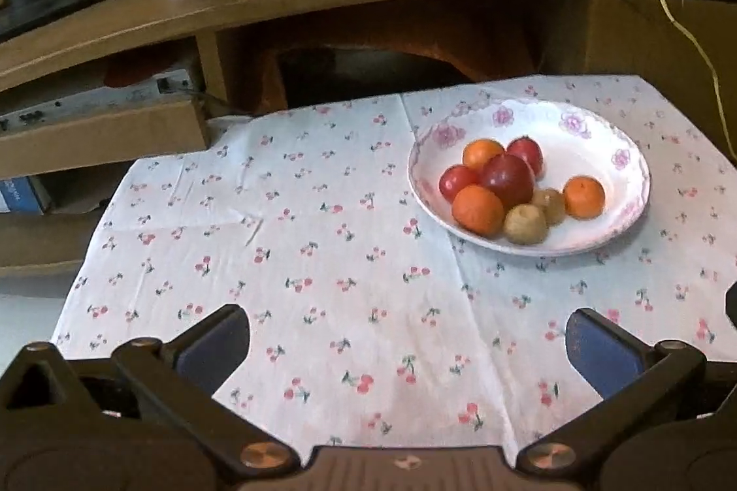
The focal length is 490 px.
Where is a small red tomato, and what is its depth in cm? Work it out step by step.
Location: (524, 147)
Edge pixels: (513, 140), (543, 166)
Apparent size = sqrt((543 - 513)^2 + (166 - 140)^2) = 40 px
Real size ≈ 3.2 cm
Distance from the camera = focal length * real size / apparent size = 490 * 3.2 / 40 = 39.2 cm
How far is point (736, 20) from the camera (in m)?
0.484
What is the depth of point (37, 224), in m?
0.584
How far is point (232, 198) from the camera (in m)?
0.394
